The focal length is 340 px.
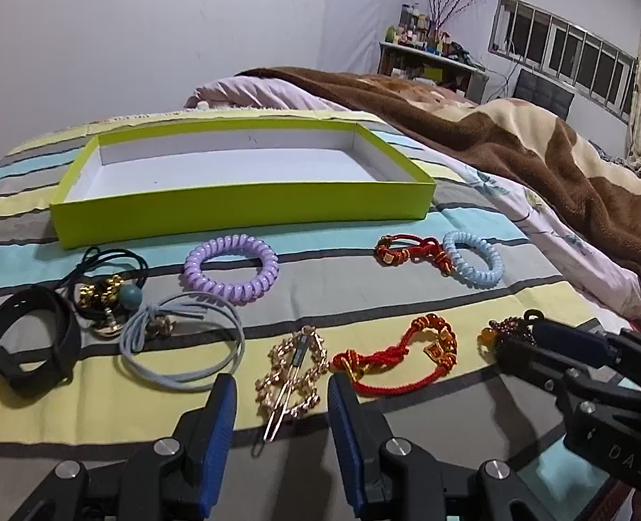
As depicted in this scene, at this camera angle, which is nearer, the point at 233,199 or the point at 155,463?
the point at 155,463

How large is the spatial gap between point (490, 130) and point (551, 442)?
0.748 meters

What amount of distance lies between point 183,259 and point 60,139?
0.355 meters

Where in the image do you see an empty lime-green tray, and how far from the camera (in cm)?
(241, 202), 20.6 cm

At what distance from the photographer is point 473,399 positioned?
14.3cm

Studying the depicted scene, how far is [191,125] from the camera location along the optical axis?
298 mm

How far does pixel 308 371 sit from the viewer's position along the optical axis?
0.464 feet

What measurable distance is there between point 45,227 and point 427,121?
0.729m

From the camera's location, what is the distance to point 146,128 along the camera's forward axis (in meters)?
0.281

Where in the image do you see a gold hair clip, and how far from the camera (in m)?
(294, 373), 0.140 m

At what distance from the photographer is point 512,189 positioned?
0.508 metres

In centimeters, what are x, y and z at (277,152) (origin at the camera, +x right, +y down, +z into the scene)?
(-4.1, -11.1, 33.2)

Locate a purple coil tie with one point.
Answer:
(231, 268)

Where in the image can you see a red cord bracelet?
[400,357]

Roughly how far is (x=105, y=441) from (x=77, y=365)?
0.043m

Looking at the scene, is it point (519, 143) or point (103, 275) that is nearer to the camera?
point (103, 275)

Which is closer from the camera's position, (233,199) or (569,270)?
(233,199)

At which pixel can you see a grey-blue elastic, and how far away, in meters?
(186, 345), 0.142 meters

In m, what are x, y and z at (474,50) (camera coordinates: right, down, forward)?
(1.221, -1.628, 2.034)

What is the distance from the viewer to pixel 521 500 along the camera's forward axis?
0.172ft

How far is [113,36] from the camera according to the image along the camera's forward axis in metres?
0.865

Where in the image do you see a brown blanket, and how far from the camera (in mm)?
(532, 154), 674 mm

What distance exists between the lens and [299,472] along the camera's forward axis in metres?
0.105
